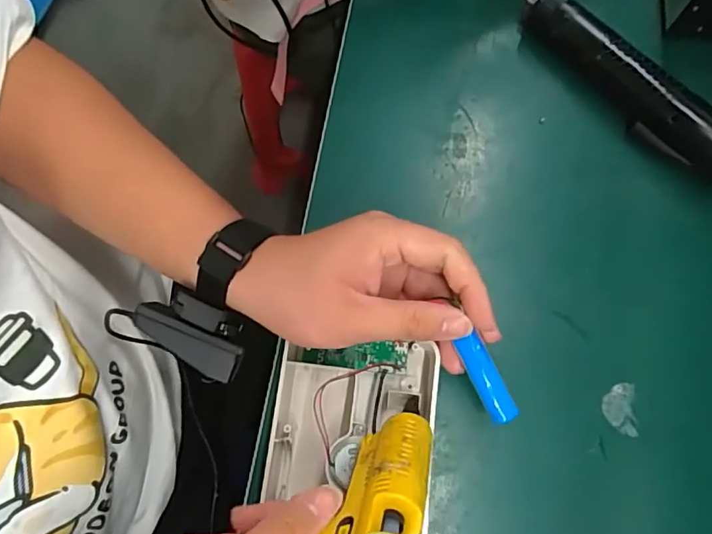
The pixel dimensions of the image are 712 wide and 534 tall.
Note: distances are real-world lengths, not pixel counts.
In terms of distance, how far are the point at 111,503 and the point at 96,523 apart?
0.014 metres

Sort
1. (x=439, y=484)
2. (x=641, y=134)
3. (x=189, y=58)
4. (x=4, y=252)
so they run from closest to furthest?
(x=4, y=252)
(x=439, y=484)
(x=641, y=134)
(x=189, y=58)

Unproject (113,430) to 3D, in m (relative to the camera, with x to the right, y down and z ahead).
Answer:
(-0.166, 0.112, 0.363)

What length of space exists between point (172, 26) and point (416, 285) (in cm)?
129.2

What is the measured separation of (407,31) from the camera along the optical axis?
1.441 feet

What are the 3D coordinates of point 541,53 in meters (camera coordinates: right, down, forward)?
(0.146, -0.167, 0.405)

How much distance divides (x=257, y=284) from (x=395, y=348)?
0.103m

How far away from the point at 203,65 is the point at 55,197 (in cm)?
111.3

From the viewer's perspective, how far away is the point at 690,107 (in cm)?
36.4

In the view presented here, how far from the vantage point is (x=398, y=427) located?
29.2 centimetres

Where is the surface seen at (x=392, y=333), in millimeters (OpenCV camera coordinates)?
(21, 38, 298)

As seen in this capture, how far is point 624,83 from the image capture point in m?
0.380

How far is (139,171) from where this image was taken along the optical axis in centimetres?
32.8

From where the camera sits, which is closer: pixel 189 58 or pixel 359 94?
pixel 359 94

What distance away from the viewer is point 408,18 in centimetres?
44.3

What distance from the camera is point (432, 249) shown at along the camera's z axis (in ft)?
0.971

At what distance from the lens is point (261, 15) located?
59.8cm

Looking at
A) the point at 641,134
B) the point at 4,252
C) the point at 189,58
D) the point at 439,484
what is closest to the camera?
the point at 4,252

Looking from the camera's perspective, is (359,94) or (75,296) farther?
(359,94)

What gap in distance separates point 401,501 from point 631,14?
435mm

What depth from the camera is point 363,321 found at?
0.294 meters

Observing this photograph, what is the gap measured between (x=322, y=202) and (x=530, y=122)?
17.3 centimetres

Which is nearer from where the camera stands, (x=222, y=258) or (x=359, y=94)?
(x=222, y=258)
